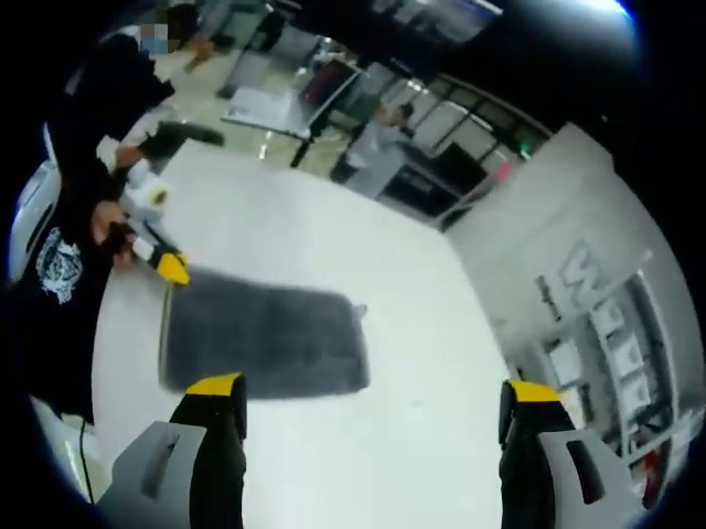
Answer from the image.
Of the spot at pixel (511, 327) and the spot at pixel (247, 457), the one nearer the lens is the spot at pixel (247, 457).
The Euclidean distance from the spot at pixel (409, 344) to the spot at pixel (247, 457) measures 18 inches.
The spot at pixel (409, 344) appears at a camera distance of 22 inches.
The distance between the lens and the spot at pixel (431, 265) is 39 inches.
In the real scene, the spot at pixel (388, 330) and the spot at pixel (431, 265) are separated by 21 inches, point to point.
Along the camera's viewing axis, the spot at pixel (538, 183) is 75 inches out.
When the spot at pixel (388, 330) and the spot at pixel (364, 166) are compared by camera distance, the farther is the spot at pixel (364, 166).
